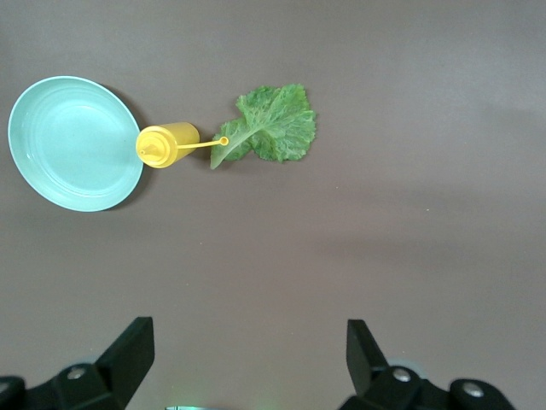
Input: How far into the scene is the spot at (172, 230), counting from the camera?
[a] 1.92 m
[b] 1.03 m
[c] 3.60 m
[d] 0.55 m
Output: [d] 0.55 m
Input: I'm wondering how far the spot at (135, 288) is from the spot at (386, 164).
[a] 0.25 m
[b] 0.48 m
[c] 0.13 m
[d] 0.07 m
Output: [b] 0.48 m
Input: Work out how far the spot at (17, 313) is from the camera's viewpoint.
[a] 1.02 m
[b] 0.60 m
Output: [b] 0.60 m
